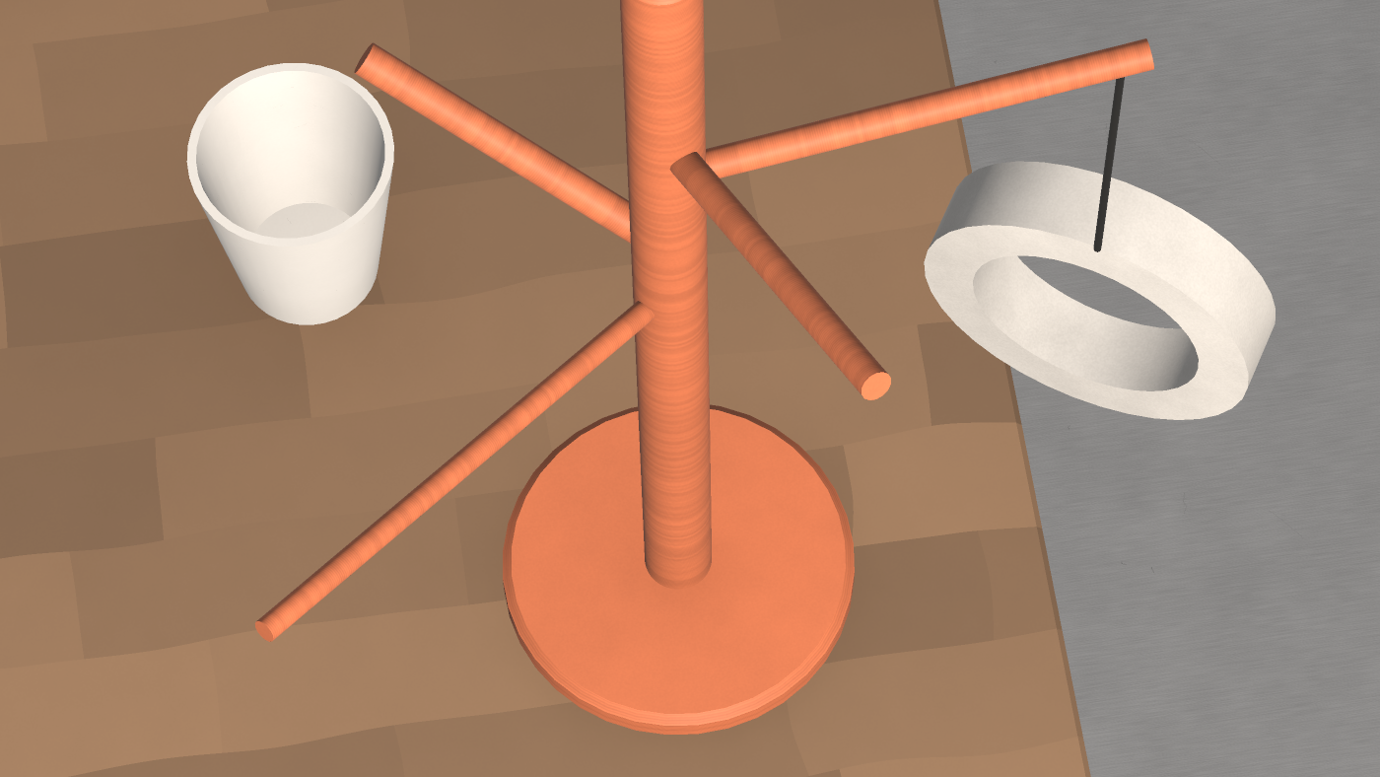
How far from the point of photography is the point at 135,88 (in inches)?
72.22

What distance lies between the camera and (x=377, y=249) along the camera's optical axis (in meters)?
1.77

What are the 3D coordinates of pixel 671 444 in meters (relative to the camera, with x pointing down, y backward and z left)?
(0.017, -1.632, 0.006)

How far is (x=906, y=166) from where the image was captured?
1818 mm

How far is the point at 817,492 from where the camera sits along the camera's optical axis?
175.1 centimetres

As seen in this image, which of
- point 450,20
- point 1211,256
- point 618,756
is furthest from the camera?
point 450,20

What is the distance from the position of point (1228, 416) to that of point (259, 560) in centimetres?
99.8

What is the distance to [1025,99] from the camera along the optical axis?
4.877 feet

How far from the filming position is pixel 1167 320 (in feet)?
8.81

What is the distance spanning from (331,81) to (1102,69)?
0.35 metres

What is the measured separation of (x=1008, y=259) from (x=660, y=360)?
0.495 feet

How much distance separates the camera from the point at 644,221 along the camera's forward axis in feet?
4.91

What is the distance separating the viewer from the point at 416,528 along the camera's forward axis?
176.2cm

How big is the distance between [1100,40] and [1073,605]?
1.057ft

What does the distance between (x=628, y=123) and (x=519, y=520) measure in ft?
1.05

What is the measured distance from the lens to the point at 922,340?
1.79 meters

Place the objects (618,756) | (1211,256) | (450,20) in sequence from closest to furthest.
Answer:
(1211,256), (618,756), (450,20)

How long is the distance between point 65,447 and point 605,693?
0.21 m

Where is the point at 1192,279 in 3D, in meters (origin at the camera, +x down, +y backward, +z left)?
(-0.033, -1.600, -0.153)

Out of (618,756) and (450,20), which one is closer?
(618,756)

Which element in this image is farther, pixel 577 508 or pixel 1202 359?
pixel 577 508

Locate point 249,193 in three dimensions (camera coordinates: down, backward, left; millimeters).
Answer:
(-66, -1789, 150)
